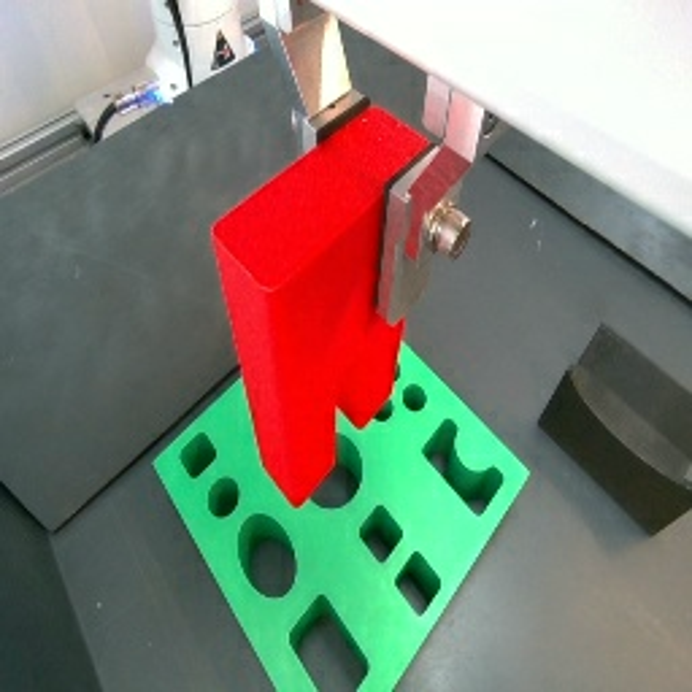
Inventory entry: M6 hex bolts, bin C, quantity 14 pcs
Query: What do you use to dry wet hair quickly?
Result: A hair dryer
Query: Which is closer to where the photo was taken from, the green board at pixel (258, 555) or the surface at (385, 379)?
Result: surface at (385, 379)
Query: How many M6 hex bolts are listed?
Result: 14 pcs
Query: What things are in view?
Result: A red block, metal gripper fingers, a green board with holes, a dark curved block and part of a white robot are in view.
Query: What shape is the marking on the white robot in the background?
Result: Triangle
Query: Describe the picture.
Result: A gripper holds a red block above a green board with cut-out holes on a dark grey surface.
